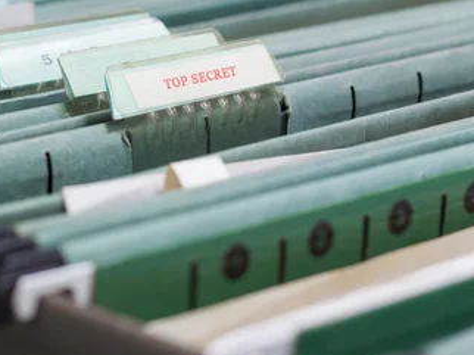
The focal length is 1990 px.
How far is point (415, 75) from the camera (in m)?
0.648
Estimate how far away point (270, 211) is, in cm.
52.8
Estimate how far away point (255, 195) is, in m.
0.540
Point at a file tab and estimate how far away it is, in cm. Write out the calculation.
Location: (190, 78)
Edges: (109, 93), (276, 62)
Span in the image = √((276 − 109)² + (93 − 62)²) = 170 px
Actual span ≈ 5.1 cm
Distance from the camera = focal length × actual span ÷ span in the image = 1990 × 5.1 ÷ 170 = 59.7 cm
